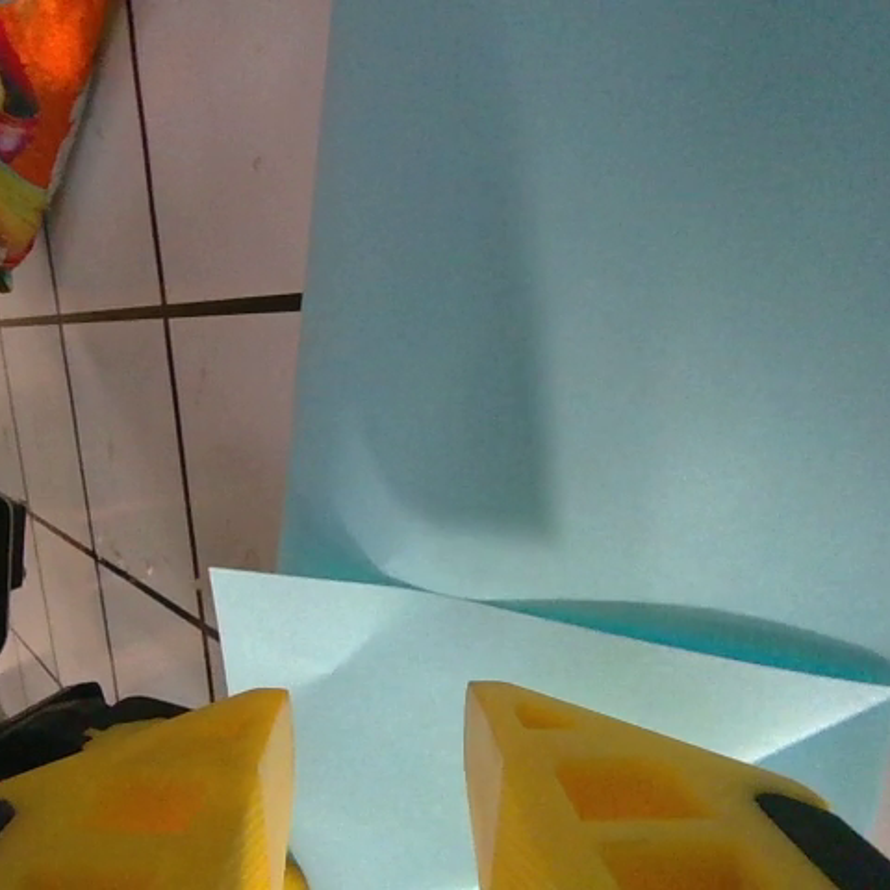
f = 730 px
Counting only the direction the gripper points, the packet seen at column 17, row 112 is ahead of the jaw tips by 172 mm.
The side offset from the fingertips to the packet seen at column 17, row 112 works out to 105 mm to the left.
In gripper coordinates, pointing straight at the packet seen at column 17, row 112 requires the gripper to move up.
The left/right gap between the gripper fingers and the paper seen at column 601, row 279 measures 32 mm to the right.
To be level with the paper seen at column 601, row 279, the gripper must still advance 36 mm.
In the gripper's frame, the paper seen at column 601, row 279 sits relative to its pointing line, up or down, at 48 mm up.
